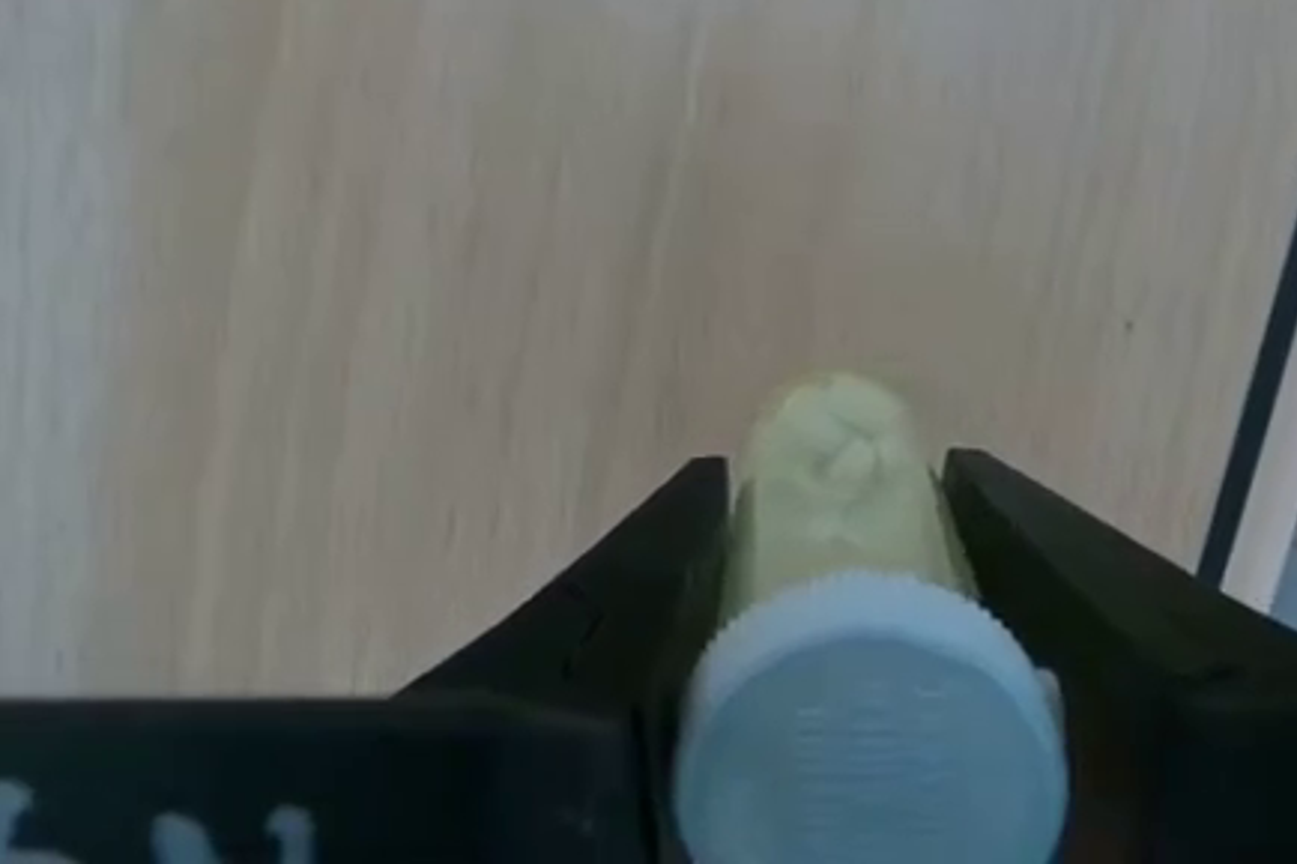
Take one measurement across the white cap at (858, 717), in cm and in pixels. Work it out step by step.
Physical span ≈ 2.4 cm
Opposite edges: (685, 717), (1056, 717)
Apparent span = 1056 − 685 = 371 px
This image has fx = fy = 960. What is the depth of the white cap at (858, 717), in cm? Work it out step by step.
Distance = focal length × physical span / apparent span = 960 × 2.4 / 371 = 6.2 cm
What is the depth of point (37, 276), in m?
0.108
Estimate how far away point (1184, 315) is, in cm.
12.5
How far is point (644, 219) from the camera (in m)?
0.115
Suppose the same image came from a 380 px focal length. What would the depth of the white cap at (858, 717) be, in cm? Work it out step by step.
Distance = focal length × physical span / apparent span = 380 × 2.4 / 371 = 2.5 cm
